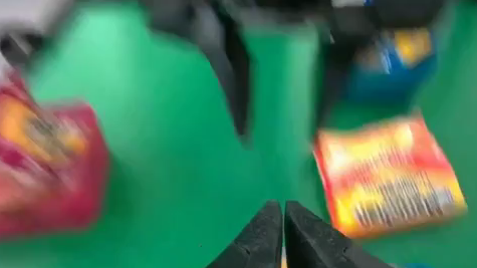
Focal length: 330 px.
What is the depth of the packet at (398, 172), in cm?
32.7
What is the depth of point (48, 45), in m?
0.538
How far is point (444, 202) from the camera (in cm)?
30.0
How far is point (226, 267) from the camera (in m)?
0.063
